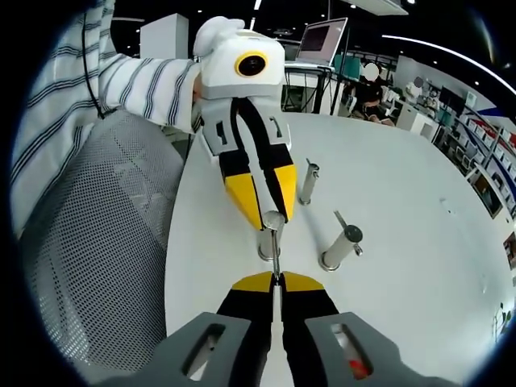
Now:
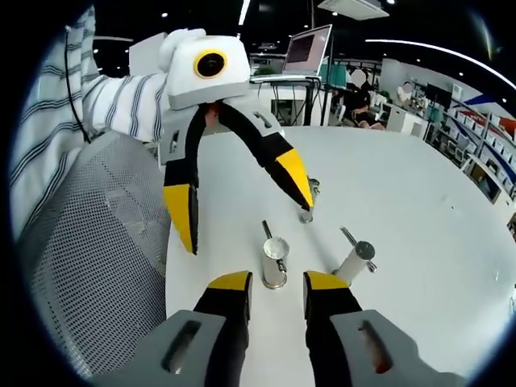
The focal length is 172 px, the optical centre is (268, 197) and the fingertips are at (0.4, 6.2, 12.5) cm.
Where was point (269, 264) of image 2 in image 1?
[265, 238]
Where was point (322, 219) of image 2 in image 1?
[318, 201]
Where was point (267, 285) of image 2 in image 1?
[262, 257]
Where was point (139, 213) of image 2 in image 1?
[145, 185]
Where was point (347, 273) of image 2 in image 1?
[336, 254]
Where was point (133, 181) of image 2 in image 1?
[140, 155]
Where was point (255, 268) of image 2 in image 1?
[252, 242]
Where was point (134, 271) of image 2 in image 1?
[136, 241]
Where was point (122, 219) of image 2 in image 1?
[129, 193]
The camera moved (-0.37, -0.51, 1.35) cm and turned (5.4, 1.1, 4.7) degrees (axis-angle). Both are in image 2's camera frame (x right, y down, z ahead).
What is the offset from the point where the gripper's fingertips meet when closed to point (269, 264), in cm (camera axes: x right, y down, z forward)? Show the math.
Match in image 1: (265, 238)
Lens distortion: too large to triangulate
Estimated depth ~ 12.5 cm
Right of the camera ~ 0.1 cm
Down from the camera ~ 5.1 cm
From the fingertips = (right, down, depth) - fingertips = (0.1, 5.1, 12.5) - (0.4, 6.2, 12.5) = (-0.3, -1.1, 0.0) cm
Between the fingers? maybe
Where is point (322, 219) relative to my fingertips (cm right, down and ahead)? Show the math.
Match in image 1: (318, 201)
Lens distortion: small
With the camera's turn undone = (318, 201) rotated by (-5.4, -1.1, -4.7) degrees = (316, 213)
Disparity in x = 316 - 322 = -6 px, too small to triangulate
Estimated depth ~ 22.7 cm
Right of the camera ~ 7.3 cm
Down from the camera ~ 3.0 cm
From the fingertips = (right, down, depth) - fingertips = (7.3, 3.0, 22.7) - (0.4, 6.2, 12.5) = (6.9, -3.2, 10.2) cm
Between the fingers? no
